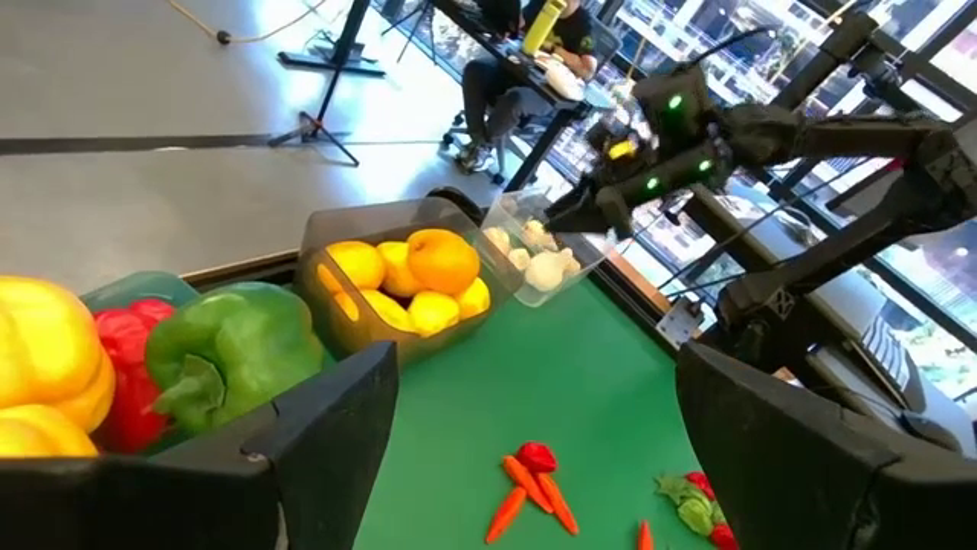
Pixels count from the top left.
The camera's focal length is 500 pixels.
how far left-right is the yellow pepper at column 55, row 365 relative to the hand
A rough figure will do.

left by 8 in

How far does the green pepper at column 235, row 349 sit from the gripper fingertips? A rough figure will do.

roughly 7 in

Along the viewing direction, how far away is the yellow pepper at column 55, row 365? A rough figure will do.

roughly 8 in

Which direction, up or down in its own view, must the hand go to point right at the yellow pepper at column 55, row 365?

down

